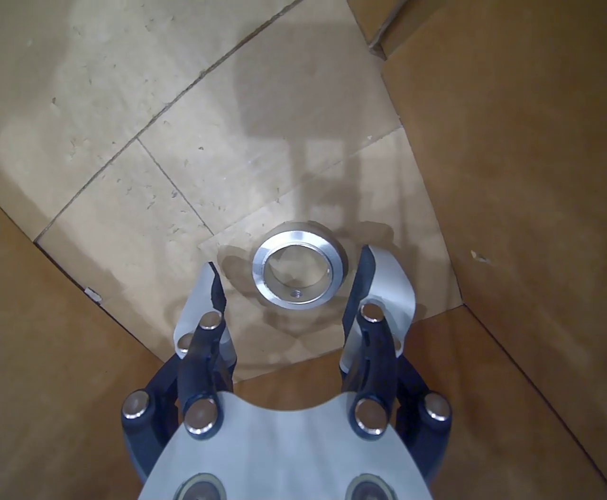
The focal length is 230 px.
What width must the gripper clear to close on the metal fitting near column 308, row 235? 5.4 centimetres
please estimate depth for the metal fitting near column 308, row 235 12.3 centimetres
